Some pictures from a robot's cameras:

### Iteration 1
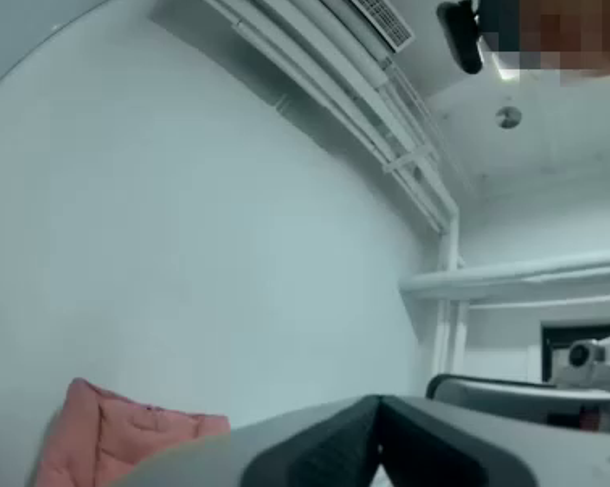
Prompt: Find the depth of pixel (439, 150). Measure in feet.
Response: 6.5


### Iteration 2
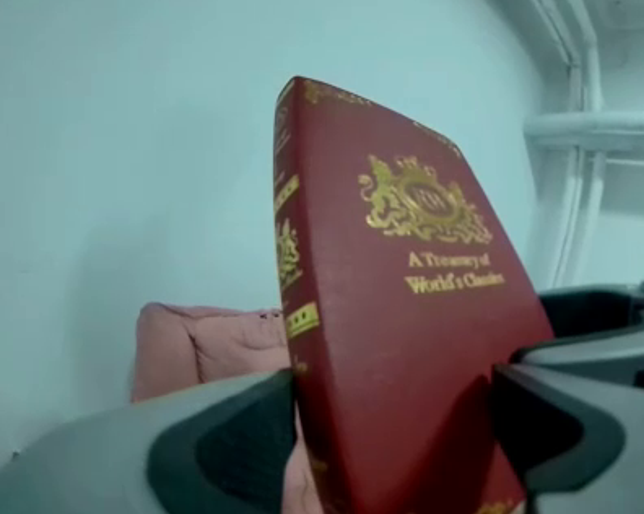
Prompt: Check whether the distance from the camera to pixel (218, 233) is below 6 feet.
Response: yes

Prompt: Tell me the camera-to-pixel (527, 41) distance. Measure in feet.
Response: 3.6

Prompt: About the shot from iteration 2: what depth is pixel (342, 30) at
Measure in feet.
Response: 2.4

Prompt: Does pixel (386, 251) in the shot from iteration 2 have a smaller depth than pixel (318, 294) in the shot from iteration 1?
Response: yes

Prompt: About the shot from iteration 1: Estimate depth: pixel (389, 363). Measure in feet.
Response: 6.3

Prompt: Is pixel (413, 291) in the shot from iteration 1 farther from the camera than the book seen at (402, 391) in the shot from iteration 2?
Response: yes

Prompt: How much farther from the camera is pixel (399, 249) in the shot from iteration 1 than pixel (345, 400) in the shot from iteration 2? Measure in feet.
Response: 7.3

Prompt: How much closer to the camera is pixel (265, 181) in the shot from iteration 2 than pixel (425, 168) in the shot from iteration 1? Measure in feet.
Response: 3.4

